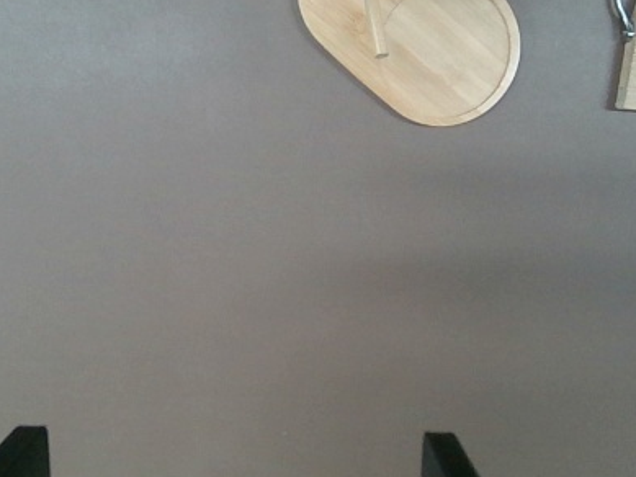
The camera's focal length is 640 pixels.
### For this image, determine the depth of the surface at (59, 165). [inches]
23.2in

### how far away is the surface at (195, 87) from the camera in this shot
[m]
0.580m

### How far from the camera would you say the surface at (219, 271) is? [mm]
621mm

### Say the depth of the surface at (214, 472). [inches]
26.4in

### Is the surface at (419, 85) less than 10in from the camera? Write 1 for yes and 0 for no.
0

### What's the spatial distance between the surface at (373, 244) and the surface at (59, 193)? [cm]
30.8cm

